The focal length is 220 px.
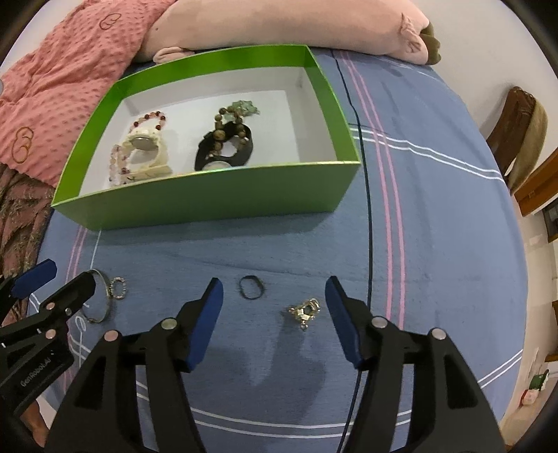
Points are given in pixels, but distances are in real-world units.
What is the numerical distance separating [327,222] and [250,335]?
118 mm

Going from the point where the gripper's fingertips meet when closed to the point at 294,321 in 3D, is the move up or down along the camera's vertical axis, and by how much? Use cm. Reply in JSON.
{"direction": "down", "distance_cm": 3.8}

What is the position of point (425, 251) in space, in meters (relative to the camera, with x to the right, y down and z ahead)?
(0.152, 0.024, 0.178)

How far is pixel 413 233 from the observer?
0.19m

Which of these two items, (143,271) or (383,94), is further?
(383,94)

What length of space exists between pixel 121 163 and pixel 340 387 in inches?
11.79

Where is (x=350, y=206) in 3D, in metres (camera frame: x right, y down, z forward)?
(0.071, -0.020, 0.196)

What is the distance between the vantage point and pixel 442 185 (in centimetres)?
20.7

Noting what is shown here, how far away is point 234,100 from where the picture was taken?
25.1cm

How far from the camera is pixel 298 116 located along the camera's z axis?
236 millimetres

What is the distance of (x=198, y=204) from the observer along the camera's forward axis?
0.16 metres

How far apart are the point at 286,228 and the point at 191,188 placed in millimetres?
89

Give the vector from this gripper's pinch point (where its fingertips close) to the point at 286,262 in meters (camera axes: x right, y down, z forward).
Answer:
(0.008, -0.007, 0.048)

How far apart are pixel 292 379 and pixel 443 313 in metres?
0.16

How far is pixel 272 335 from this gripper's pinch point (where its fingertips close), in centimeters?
5.6

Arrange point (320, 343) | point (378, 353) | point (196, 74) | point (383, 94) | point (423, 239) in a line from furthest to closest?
point (383, 94) → point (196, 74) → point (423, 239) → point (320, 343) → point (378, 353)

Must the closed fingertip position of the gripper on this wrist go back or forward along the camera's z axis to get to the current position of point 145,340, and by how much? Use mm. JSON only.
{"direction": "back", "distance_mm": 63}

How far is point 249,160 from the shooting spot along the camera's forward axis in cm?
21.3

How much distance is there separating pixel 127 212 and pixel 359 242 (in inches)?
8.24

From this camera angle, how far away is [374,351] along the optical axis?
63 mm

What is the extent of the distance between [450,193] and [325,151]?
6.97 inches

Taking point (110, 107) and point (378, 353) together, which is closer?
point (378, 353)

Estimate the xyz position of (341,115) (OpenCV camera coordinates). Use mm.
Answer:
(51, -86, 144)

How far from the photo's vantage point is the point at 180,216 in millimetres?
175

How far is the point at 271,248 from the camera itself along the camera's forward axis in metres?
0.18

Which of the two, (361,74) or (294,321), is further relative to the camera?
(361,74)

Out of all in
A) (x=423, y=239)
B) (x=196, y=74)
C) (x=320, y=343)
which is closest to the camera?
(x=320, y=343)
